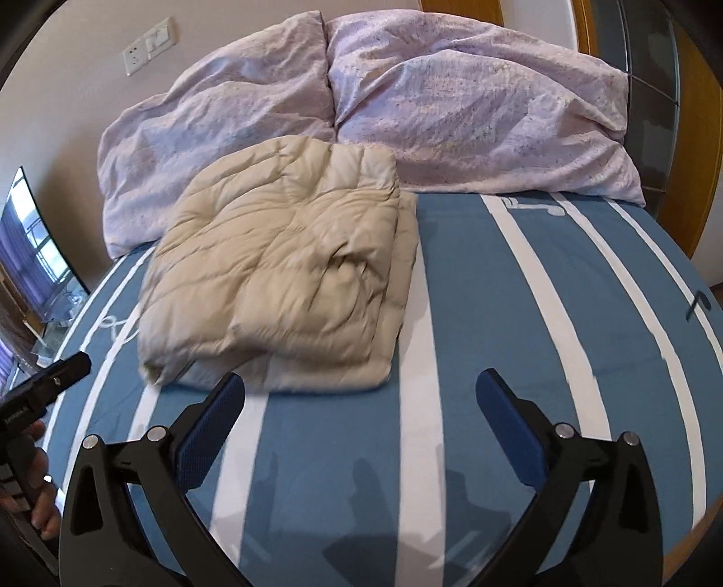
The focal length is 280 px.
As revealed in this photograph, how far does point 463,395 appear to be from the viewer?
182 millimetres

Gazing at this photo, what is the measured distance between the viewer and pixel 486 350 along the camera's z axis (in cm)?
20.4

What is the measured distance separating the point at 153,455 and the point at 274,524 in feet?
0.447

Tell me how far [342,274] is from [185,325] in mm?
119

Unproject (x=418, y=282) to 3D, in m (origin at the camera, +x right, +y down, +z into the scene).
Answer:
(0.057, -0.011, 0.271)

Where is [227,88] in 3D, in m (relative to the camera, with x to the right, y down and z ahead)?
(-0.233, -0.359, 0.345)

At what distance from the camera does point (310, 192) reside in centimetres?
26.4

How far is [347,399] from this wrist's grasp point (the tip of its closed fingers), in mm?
81

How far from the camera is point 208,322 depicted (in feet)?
0.557

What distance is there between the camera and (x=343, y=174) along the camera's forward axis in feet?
0.879

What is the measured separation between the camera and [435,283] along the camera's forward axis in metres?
0.267

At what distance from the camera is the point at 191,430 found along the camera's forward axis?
0.221 ft

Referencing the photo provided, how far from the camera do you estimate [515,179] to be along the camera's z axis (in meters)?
0.353

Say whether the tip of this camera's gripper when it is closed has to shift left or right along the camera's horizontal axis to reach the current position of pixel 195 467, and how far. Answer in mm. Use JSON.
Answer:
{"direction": "left", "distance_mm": 52}

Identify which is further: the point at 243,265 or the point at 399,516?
the point at 243,265

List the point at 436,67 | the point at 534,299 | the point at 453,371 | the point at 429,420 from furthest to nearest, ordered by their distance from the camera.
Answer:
the point at 436,67
the point at 534,299
the point at 453,371
the point at 429,420

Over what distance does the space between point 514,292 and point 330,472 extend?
0.223 m

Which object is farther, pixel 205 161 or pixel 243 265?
pixel 205 161

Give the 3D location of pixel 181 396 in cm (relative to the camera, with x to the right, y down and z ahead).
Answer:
(-17.4, 9.9, 21.6)

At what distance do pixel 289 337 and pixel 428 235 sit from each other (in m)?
0.224

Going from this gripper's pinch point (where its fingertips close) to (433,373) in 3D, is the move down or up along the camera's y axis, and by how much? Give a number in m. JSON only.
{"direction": "down", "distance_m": 0.024}

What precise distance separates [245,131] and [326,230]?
33.4cm

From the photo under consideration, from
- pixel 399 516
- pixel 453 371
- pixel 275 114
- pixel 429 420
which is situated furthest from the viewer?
pixel 275 114

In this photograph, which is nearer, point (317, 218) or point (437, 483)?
point (437, 483)

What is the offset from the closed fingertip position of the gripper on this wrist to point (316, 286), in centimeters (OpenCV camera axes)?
(-2.9, -4.1, 4.7)

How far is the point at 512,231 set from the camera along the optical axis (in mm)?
306

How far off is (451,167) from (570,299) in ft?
0.861
